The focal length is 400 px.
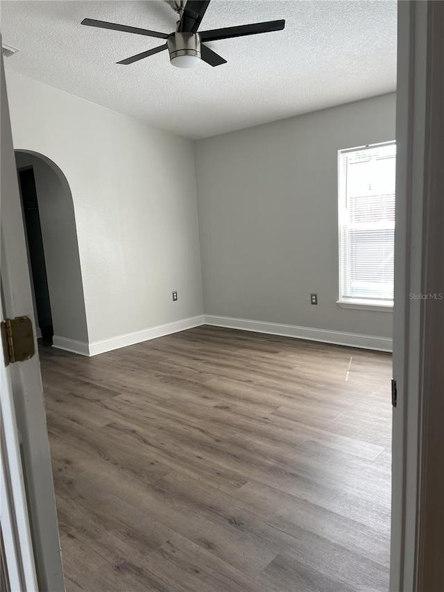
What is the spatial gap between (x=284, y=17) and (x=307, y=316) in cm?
300

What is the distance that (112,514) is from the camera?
180 cm

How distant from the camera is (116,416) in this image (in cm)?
283

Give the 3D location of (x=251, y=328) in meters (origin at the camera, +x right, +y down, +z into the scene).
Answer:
(0.39, 0.43, 5.22)

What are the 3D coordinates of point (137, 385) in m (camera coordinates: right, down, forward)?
(-0.73, 0.77, 3.41)

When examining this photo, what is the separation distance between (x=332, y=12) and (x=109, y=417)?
307 cm

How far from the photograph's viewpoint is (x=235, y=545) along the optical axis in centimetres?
159

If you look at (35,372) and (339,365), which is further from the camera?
(339,365)

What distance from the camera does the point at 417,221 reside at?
2.55 ft

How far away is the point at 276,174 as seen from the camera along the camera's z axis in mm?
4680

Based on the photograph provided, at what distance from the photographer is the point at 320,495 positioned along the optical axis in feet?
6.19

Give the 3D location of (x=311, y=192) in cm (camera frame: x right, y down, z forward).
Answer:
(100, -115, 444)

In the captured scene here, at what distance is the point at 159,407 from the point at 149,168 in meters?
3.08

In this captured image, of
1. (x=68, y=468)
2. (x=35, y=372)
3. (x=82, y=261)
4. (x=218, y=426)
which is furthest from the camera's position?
(x=82, y=261)

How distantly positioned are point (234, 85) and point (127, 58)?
3.71 ft

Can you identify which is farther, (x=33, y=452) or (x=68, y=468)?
(x=68, y=468)

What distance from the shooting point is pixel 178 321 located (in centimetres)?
537

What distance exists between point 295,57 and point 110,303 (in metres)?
3.02

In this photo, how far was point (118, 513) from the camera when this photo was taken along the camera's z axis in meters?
1.80

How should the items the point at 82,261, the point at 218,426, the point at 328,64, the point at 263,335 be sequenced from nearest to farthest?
the point at 218,426 → the point at 328,64 → the point at 82,261 → the point at 263,335

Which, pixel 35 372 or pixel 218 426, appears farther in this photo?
pixel 218 426

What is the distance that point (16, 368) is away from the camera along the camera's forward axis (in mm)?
796

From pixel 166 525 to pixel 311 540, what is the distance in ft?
2.00
